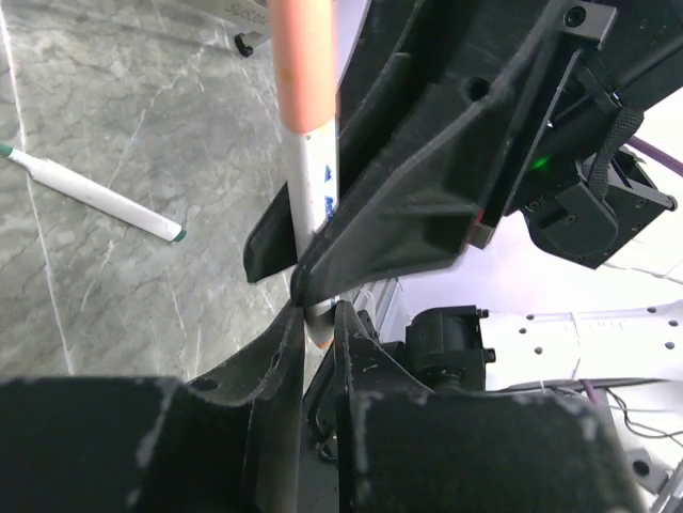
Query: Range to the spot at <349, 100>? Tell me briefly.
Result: Maybe 13.3 cm.
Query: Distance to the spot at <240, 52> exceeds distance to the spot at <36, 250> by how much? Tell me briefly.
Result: Roughly 23.6 cm farther from the camera.
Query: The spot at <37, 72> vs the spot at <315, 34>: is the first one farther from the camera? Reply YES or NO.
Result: YES.
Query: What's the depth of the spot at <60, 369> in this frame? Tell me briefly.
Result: Somewhere near 19.6 cm.
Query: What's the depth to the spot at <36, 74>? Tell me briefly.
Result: 22.4 cm, roughly.
